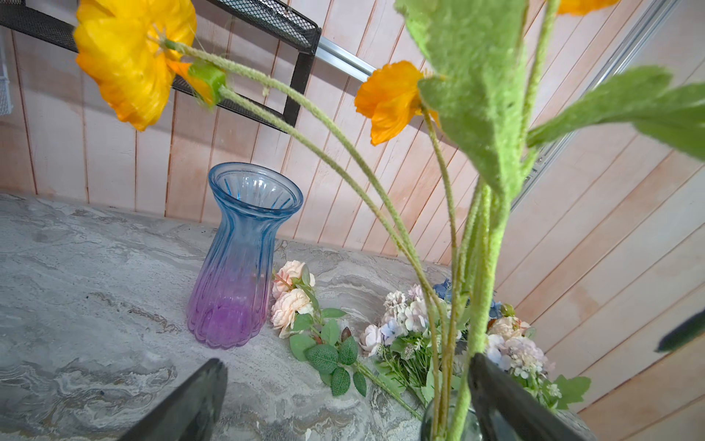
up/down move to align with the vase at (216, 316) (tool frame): down 0.141 m
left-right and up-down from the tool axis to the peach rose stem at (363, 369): right 0.032 m / down 0.279 m
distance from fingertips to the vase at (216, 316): 0.270 m
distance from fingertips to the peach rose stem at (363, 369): 0.343 m
